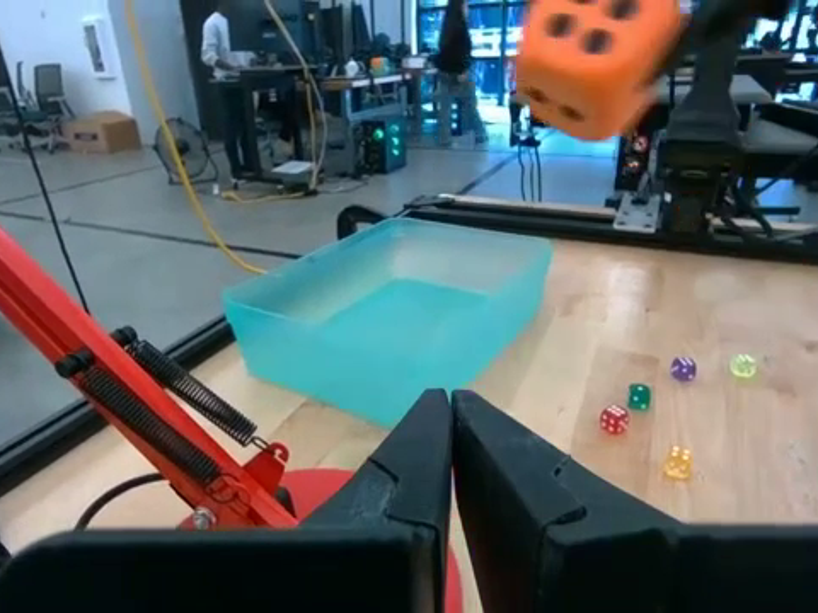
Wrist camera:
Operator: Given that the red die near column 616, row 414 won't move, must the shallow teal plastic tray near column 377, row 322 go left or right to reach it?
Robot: right
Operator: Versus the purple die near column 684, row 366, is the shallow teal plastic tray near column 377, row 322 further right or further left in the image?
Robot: left
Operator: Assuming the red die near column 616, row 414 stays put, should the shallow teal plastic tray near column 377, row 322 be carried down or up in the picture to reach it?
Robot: down
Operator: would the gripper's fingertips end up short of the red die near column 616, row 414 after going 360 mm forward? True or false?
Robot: False
